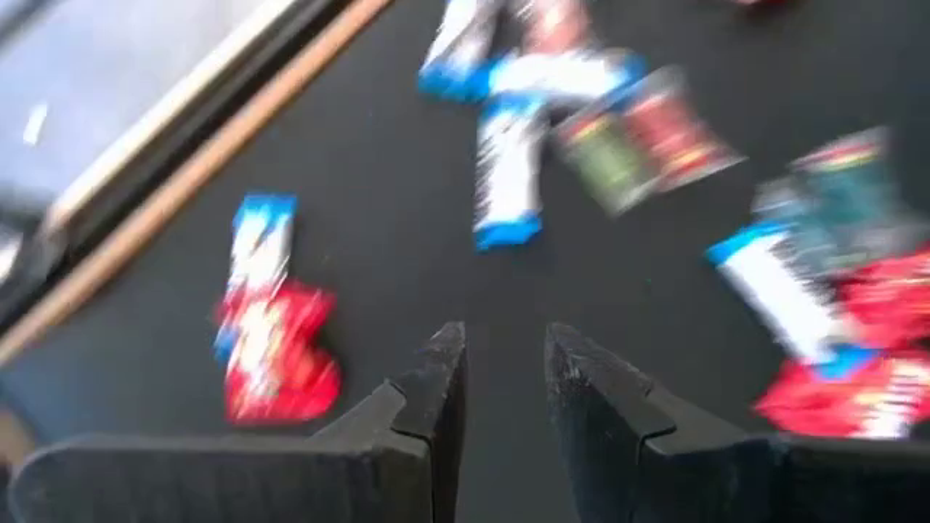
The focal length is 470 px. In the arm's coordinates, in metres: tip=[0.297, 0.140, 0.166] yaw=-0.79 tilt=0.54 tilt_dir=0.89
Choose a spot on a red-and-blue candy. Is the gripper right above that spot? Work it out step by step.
Red-and-blue candy: pixel (269, 327)
Spot straight below the gripper: (506, 351)
Offset right in the picture ≈ -0.134 m
Offset up in the picture ≈ 0.014 m
Picture right, in the arm's axes = (cos(yaw), sin(yaw)) = (cos(-0.79), sin(-0.79)) = (0.704, -0.710)
Picture up, in the arm's axes = (-sin(yaw), cos(yaw)) = (0.710, 0.704)
Move = offset right × picture right + offset up × picture up = -0.134 × (0.704, -0.710) + 0.014 × (0.710, 0.704) = (-0.084, 0.105) m
Goal = tip + move = (0.297, 0.140) + (-0.084, 0.105) = (0.213, 0.245) m
Distance to move = √((-0.084)² + 0.105²) = 0.134 m
Lined up (within 0.02 m)? 0.134 ≥ 0.02, so no
